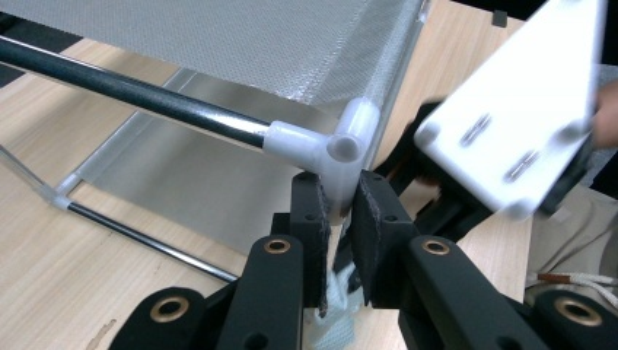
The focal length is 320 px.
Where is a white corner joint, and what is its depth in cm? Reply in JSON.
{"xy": [327, 155], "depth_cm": 9.4}
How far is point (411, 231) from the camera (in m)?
0.076
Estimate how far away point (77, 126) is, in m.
0.354
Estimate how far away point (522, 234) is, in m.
0.300
